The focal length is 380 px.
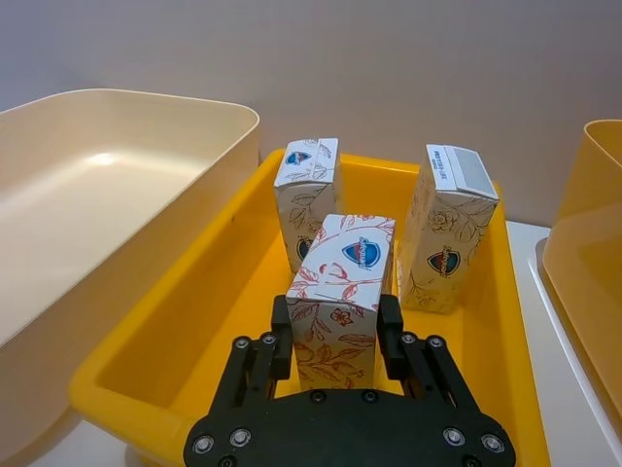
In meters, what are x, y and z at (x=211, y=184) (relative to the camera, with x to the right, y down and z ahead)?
(-0.076, -0.037, 0.286)

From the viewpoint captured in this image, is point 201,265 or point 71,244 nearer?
point 201,265

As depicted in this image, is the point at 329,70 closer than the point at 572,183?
No

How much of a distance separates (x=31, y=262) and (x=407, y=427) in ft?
1.094

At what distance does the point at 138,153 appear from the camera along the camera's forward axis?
0.450 meters

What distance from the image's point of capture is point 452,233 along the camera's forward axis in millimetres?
224

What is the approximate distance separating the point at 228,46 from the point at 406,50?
0.539 ft

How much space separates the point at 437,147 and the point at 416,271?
83mm

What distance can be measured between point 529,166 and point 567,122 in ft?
0.148

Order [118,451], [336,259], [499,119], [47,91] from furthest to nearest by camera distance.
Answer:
[47,91] > [499,119] > [118,451] > [336,259]

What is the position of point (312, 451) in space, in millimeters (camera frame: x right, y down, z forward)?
(0, 60, 104)

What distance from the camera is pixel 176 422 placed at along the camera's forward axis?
0.449 ft

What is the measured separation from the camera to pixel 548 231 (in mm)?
356

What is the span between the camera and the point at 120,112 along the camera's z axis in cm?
43.0

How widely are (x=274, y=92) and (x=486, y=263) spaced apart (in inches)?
9.97

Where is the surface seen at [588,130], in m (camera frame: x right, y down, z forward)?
(0.186, -0.069, 0.255)

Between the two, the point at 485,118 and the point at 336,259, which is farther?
the point at 485,118

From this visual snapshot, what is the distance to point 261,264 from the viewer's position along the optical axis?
0.997 ft

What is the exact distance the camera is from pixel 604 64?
0.913 feet

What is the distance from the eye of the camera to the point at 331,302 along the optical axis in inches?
5.81

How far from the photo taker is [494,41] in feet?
0.951

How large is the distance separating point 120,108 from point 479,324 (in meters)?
0.423

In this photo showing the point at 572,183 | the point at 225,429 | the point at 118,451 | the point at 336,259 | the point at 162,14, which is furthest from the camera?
the point at 162,14
